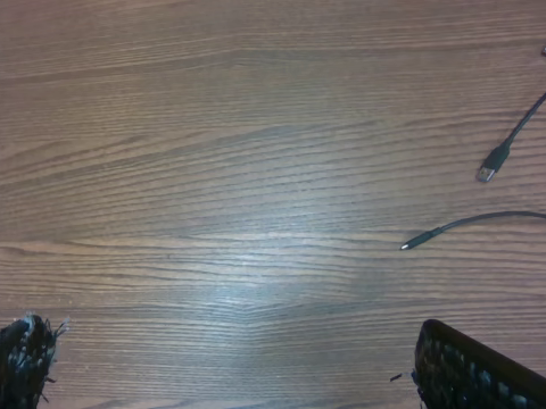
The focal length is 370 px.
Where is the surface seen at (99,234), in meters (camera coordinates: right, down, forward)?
(-0.194, 0.034, 0.395)

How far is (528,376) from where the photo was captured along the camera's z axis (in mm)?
69

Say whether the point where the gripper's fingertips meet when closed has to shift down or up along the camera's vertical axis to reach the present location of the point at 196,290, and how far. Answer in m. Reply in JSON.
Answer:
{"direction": "down", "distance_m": 0.056}

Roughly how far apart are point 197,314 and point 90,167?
8.27 inches

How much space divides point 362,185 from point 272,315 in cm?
16.6

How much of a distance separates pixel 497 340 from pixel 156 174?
0.39 metres

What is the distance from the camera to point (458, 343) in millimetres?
83

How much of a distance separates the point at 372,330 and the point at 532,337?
0.486 feet

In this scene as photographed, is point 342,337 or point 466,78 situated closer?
point 342,337

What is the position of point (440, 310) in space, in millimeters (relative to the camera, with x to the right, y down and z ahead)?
(163, 104, 377)

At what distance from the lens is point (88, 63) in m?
0.44

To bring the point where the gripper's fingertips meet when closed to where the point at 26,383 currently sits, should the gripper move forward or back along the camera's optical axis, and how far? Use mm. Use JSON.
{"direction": "back", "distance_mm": 18}

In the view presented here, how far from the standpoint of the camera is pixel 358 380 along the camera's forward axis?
0.36 meters

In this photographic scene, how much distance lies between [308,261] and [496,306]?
18.5 centimetres

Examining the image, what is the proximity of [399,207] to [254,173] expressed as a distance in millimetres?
158

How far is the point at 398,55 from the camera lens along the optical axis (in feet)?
1.44

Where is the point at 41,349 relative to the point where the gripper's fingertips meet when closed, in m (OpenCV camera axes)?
(-0.045, 0.000, -0.013)

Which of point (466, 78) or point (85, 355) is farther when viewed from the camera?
point (466, 78)

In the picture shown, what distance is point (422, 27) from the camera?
1.463 feet

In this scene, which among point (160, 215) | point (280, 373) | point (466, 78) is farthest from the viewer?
point (466, 78)

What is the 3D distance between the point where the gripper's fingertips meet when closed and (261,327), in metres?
0.29

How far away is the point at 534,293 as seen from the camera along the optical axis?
1.246ft

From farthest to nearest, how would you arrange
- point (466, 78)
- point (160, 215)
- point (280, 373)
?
point (466, 78) > point (160, 215) > point (280, 373)

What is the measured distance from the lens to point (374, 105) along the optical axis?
1.395 feet

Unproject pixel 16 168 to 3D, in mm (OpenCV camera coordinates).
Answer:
(-308, -43, 413)

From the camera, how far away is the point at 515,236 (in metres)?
0.39
